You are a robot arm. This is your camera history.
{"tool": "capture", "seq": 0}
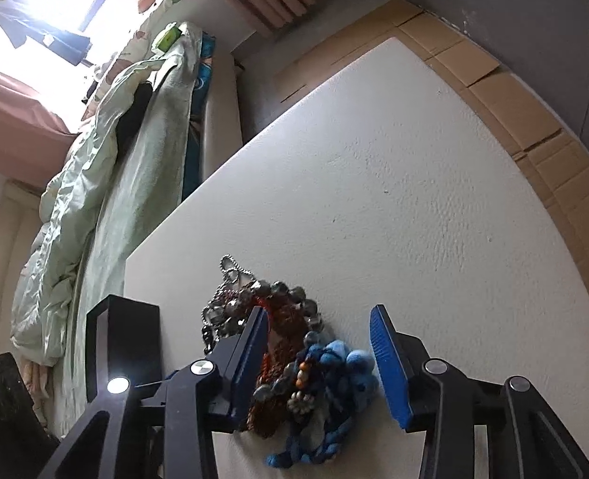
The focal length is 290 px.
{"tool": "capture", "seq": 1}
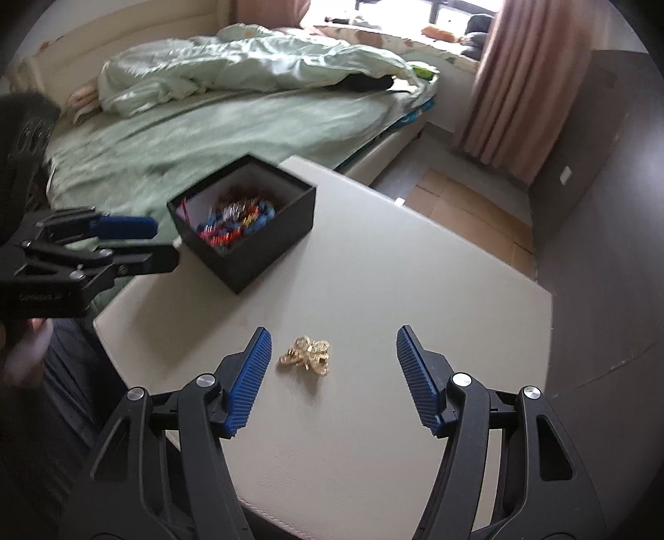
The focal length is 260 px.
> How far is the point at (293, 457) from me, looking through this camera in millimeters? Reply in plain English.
Somewhere near 150 mm.
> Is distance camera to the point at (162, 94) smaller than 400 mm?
No.
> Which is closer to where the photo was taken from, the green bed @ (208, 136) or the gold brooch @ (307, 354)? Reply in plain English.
Closer: the gold brooch
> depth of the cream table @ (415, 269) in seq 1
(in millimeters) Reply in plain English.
The cream table @ (415, 269) in seq 1 sits about 267 mm away.
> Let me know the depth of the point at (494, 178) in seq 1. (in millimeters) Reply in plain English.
I'd say 1304 mm.
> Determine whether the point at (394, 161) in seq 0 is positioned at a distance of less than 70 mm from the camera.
No.
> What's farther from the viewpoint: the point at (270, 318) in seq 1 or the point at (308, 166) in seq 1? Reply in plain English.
The point at (308, 166) in seq 1 lies farther out.
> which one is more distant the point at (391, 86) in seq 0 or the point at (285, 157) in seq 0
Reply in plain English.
The point at (285, 157) in seq 0 is further away.
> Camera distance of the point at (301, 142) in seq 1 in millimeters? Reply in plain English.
It's 413 mm away.
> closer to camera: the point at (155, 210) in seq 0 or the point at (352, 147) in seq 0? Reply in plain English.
the point at (352, 147) in seq 0
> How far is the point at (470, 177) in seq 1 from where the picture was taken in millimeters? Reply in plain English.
It's roughly 1251 mm from the lens.
